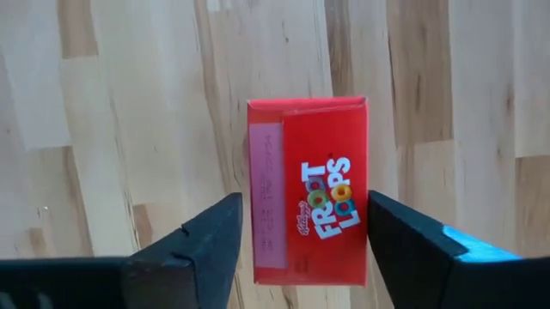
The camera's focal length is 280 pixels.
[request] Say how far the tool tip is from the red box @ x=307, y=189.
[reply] 1.2 centimeters
